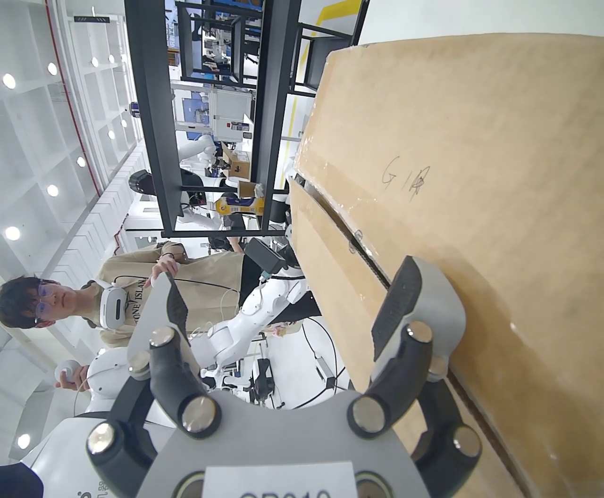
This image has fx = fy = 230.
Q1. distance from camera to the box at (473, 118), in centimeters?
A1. 8.8 centimeters

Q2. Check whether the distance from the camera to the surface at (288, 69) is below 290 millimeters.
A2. no

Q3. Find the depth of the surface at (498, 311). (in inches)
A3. 3.2 inches

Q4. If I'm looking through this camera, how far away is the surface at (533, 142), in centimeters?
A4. 6.9 centimeters

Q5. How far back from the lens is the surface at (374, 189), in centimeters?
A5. 14.7 centimeters

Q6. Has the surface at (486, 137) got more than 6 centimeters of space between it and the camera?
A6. yes

